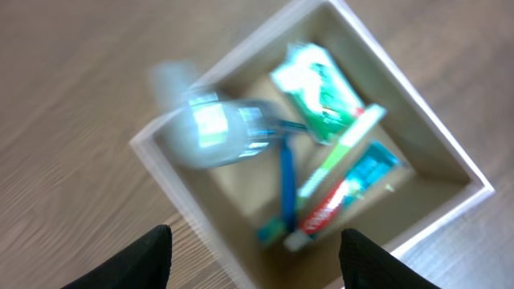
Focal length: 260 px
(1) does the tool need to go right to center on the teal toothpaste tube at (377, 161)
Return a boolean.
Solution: true
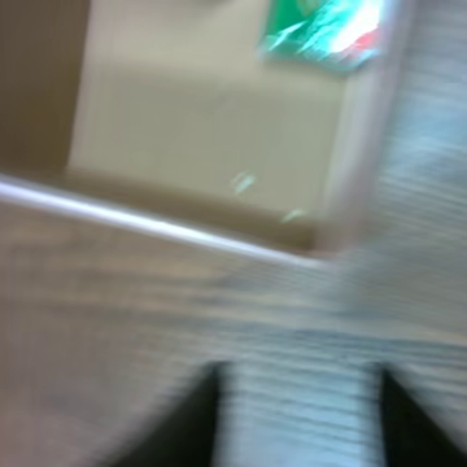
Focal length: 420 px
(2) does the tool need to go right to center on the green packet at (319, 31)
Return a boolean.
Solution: true
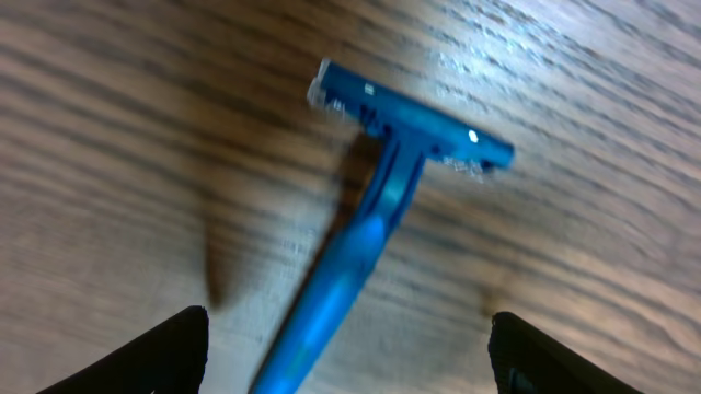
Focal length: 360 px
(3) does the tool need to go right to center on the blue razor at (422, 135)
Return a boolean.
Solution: true
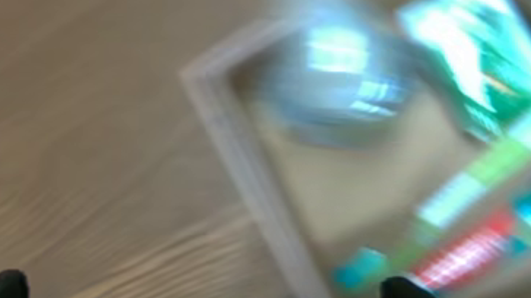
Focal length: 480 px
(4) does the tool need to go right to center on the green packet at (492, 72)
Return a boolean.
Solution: true
